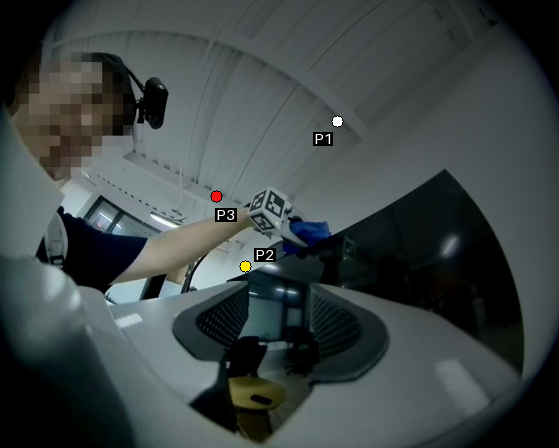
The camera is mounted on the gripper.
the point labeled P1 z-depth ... 1.00 meters
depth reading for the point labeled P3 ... 1.83 meters
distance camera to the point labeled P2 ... 2.19 meters
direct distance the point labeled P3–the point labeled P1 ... 1.78 meters
